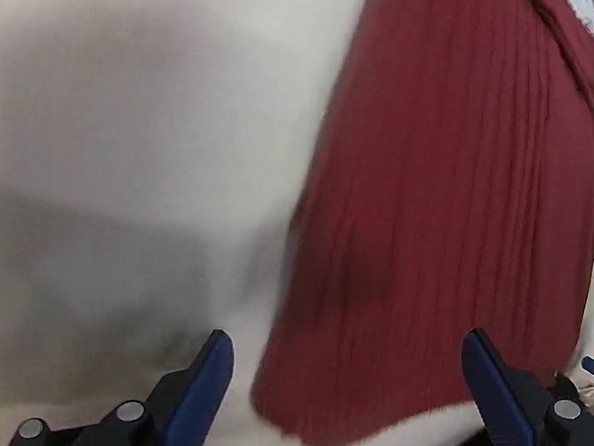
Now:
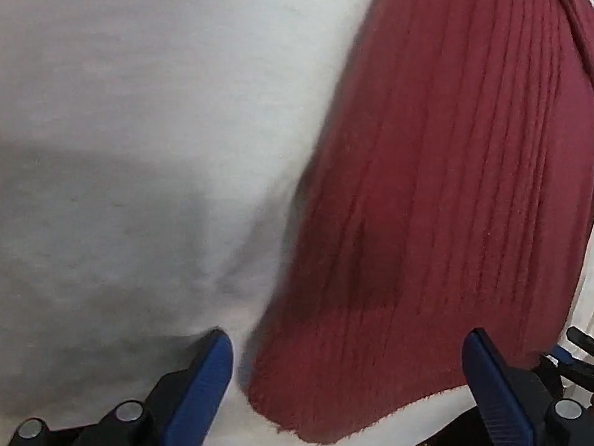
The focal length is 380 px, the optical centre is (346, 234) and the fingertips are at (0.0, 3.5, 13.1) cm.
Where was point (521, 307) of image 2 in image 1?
[526, 321]
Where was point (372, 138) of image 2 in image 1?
[356, 173]
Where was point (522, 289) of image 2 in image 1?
[525, 304]
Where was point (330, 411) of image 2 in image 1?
[334, 419]
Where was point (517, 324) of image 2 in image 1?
[523, 336]
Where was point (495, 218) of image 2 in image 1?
[489, 238]
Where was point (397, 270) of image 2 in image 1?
[390, 284]
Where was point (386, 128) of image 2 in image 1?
[367, 166]
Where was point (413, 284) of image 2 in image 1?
[409, 299]
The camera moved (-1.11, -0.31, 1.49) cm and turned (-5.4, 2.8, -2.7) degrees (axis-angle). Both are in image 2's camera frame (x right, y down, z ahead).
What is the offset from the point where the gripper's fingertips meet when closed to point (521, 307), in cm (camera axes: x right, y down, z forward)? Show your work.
Same point in image 1: (526, 321)
Lens distortion: large, but it mostly cancels out here
With the camera's turn undone = (526, 321) rotated by (5.4, -2.8, 2.7) degrees = (498, 290)
Parallax in x = 498 - 521 = -23 px
Pixels from centre = 498 - 346 = 152 px
Depth = (focal length * move right - pixels from centre * move ahead) / parallax = (380 * (-1.11) - 152 * 1.49) / (-23) = (-421.8 - 226.48) / (-23) = -648.28 / (-23) = 28.2 cm
Right of the camera ~ 14.2 cm
Down from the camera ~ 5.9 cm
From the fingertips = (right, down, depth) - fingertips = (14.2, 5.9, 28.2) - (0.0, 3.5, 13.1) = (14.2, 2.4, 15.1) cm
Between the fingers? no
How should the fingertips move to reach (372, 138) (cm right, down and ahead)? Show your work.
Same point in image 1: (356, 173)
Lens distortion: small
With the camera's turn undone = (356, 173) rotated by (5.4, -2.8, 2.7) degrees = (341, 136)
Parallax in x = 341 - 372 = -31 px
Pixels from centre = 341 - 346 = -5 px
Depth = (focal length * move right - pixels from centre * move ahead) / parallax = (380 * (-1.11) - (-5) * 1.49) / (-31) = (-421.8 - (-7.45)) / (-31) = -414.35 / (-31) = 13.4 cm
Right of the camera = (x - centre x) * depth / focal length = (372 - 346) * 13.4 / 380 = 0.9 cm
Down from the camera = (y - centre y) * depth / focal length = (138 - 234) * 13.4 / 380 = -3.4 cm
From the fingertips = (right, down, depth) - fingertips = (0.9, -3.4, 13.4) - (0.0, 3.5, 13.1) = (0.9, -6.9, 0.3) cm
Between the fingers? no
